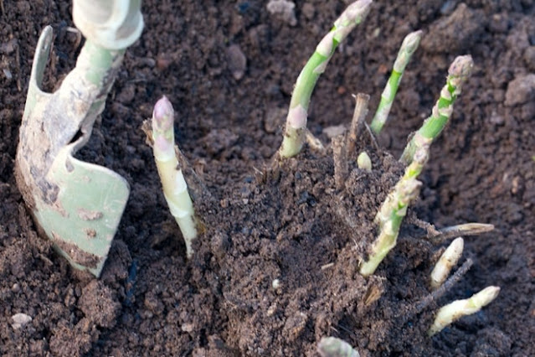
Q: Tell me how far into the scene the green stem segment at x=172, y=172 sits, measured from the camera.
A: around 62.8cm
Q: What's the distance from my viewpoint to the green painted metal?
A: around 62.2cm
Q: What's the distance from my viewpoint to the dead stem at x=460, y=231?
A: around 68.1cm
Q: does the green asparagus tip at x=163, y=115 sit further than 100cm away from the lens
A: no
